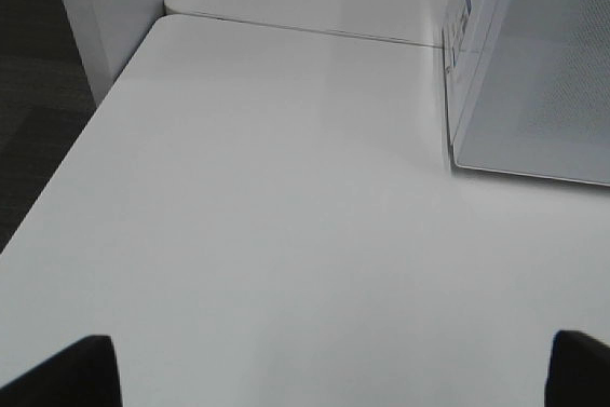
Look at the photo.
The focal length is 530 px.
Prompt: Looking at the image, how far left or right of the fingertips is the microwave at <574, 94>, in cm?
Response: 21.1 cm to the right.

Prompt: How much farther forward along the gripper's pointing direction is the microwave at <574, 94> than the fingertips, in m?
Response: 0.369 m.

